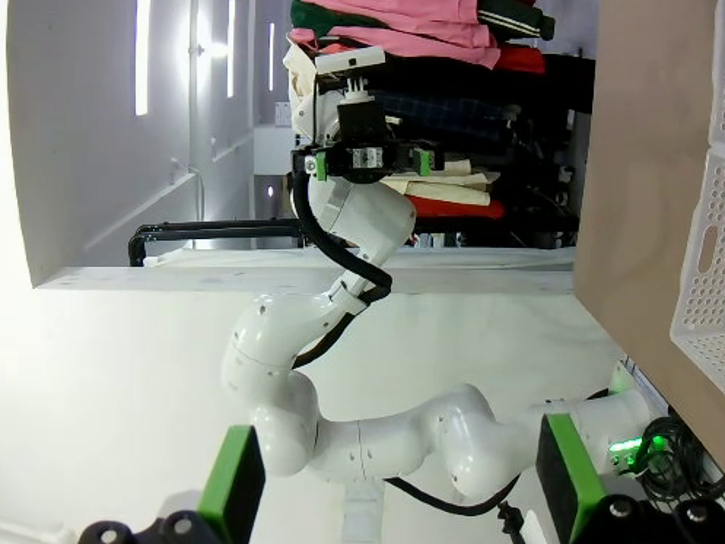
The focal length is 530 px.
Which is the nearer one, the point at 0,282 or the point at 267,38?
the point at 0,282

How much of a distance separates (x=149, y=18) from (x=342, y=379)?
2.501 metres

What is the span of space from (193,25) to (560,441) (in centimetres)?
415.8

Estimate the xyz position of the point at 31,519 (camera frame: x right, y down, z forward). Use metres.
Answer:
(-1.791, 1.307, 2.225)

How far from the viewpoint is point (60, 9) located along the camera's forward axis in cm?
191.2

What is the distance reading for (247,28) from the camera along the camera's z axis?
4937 millimetres

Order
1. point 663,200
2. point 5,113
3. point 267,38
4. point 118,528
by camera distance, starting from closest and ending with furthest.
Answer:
point 118,528
point 663,200
point 5,113
point 267,38

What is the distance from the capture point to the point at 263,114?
565.9 centimetres

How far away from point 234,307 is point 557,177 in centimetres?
192.2

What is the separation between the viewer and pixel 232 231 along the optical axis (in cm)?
204.4

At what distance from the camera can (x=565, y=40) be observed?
2.692 m

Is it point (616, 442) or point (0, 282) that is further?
point (0, 282)

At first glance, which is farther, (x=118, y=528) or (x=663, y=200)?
(x=663, y=200)

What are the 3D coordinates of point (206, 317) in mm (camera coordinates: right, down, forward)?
(-567, 162, 1869)

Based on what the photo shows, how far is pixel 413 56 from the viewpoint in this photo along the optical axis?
1.603 metres

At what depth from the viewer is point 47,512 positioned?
2197 mm

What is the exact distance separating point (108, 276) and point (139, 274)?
14.1 centimetres

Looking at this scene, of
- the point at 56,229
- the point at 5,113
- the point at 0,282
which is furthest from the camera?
the point at 56,229

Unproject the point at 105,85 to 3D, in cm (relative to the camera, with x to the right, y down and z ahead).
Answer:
(-135.6, -97.5, 244.7)

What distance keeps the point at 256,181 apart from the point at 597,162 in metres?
5.256

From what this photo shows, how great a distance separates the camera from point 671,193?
609 millimetres

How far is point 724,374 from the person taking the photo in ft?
1.400

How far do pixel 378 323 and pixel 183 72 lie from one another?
2684 mm
